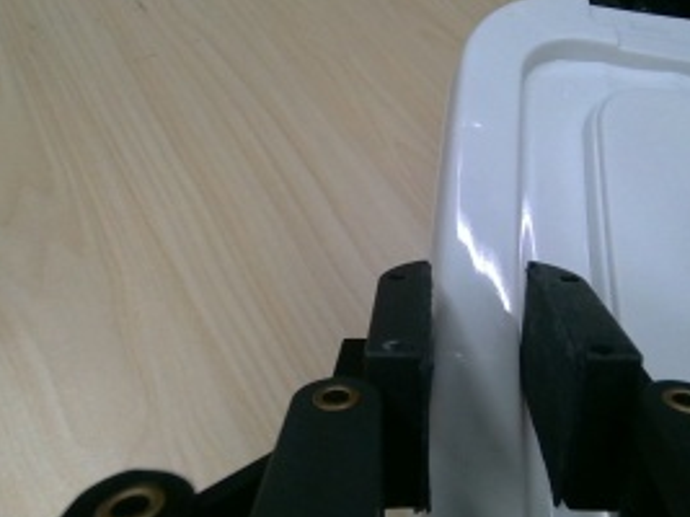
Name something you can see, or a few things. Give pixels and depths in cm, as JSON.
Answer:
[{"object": "white lid", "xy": [673, 215], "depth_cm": 14.0}]

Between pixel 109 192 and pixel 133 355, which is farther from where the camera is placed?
pixel 109 192

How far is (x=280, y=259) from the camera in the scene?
0.268m

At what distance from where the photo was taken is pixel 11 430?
0.227 meters

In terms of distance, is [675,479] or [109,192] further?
[109,192]

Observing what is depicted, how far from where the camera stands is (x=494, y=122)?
5.27 inches

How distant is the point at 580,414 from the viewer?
0.069m

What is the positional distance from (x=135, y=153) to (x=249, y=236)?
77 millimetres

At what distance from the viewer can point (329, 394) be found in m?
0.070

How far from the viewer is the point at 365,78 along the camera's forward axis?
0.333m

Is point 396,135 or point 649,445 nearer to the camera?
point 649,445

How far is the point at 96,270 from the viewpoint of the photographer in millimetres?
264

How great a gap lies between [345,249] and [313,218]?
0.92 inches

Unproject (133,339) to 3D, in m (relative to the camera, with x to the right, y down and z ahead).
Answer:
(-0.087, 0.034, 0.247)

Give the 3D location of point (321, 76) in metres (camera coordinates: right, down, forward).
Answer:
(-0.012, -0.106, 0.333)

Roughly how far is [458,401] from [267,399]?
153 millimetres

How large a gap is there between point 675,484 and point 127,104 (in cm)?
32.0

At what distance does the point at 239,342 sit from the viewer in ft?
0.808
